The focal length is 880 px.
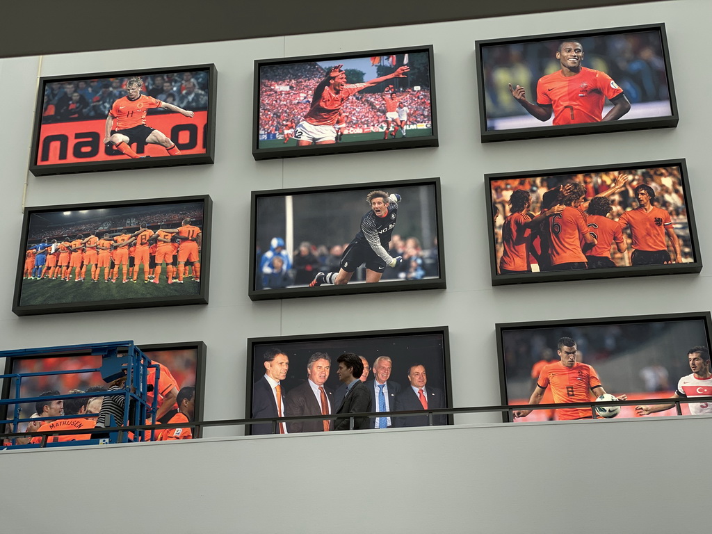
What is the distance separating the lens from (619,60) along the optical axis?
10.0m

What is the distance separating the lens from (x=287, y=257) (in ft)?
31.7

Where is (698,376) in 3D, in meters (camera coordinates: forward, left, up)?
(8.74, -3.41, -1.09)

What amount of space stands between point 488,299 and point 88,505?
4.61m

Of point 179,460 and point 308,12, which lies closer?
point 308,12

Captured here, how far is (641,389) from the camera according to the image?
28.8 ft

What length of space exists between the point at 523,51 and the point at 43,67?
5.94m

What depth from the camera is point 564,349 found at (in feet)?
29.6

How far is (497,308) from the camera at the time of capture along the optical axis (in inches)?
368

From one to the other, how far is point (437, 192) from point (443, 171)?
0.35 metres

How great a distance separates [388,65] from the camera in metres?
10.3

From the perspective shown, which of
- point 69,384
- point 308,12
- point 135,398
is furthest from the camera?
point 69,384

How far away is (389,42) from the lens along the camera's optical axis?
10.6 m

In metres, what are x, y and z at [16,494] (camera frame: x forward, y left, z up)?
(6.88, 2.66, -1.78)

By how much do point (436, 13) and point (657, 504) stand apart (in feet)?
15.6

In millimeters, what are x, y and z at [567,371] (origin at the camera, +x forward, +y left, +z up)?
(8938, -2151, -1067)

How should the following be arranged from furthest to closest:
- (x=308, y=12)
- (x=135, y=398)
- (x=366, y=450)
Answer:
(x=135, y=398) → (x=366, y=450) → (x=308, y=12)

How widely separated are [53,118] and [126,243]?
197 cm

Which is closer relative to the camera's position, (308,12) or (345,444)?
(308,12)

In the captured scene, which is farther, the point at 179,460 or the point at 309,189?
the point at 309,189

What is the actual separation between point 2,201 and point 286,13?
8710 millimetres

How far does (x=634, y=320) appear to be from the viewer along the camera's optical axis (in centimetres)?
902

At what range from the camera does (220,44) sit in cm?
1092
